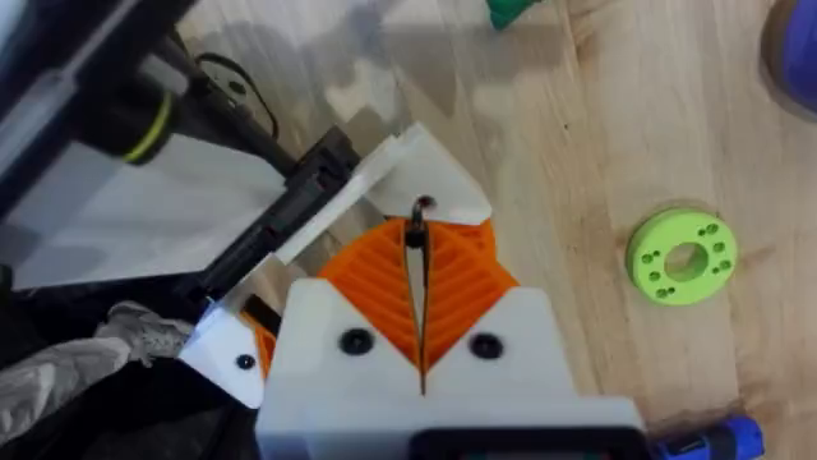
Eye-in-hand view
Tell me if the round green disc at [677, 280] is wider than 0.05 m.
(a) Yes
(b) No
a
